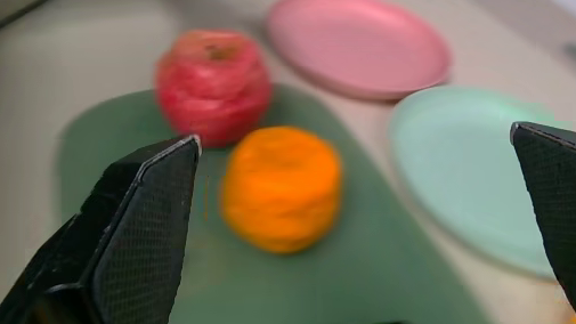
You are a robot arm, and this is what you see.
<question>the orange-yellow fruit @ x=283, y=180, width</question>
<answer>0.068 meters</answer>
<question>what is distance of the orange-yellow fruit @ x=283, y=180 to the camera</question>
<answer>0.243 meters</answer>
